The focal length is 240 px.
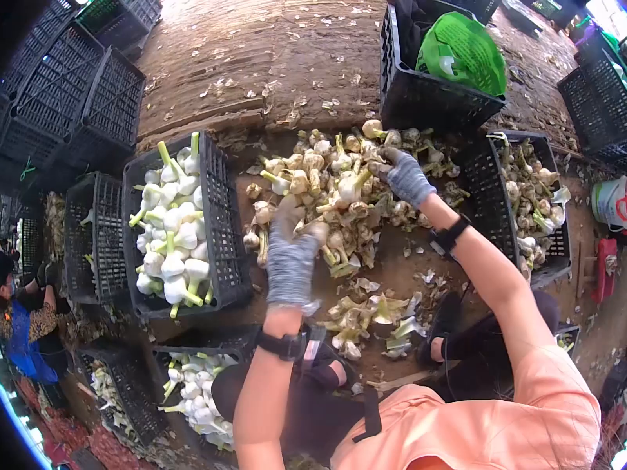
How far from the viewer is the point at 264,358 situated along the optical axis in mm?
274

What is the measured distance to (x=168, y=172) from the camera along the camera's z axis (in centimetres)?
55.0

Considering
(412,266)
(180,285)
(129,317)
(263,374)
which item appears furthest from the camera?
(129,317)

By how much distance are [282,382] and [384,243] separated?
52.7cm

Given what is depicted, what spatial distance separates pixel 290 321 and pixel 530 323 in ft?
1.051

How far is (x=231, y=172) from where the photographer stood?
745 millimetres

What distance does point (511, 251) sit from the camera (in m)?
0.474

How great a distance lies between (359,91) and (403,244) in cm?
50.7

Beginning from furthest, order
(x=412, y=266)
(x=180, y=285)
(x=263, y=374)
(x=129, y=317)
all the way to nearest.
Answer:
(x=129, y=317), (x=412, y=266), (x=180, y=285), (x=263, y=374)

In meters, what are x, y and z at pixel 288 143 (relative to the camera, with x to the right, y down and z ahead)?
(-0.090, -0.319, 0.798)

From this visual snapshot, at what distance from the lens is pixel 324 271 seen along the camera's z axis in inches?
27.37

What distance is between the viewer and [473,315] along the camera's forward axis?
24.75 inches

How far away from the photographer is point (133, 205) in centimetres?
57.0

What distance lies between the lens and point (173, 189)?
21.25 inches

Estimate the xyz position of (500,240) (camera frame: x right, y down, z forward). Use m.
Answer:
(0.519, 0.012, 0.526)

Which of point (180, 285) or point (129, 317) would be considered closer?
point (180, 285)

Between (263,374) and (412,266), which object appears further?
(412,266)

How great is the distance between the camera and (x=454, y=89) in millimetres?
428

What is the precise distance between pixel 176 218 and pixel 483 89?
2.616 ft

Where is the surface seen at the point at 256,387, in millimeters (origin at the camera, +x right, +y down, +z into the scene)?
(-79, 197, 262)

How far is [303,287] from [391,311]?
18.50 inches

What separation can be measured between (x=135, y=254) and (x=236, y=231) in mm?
329
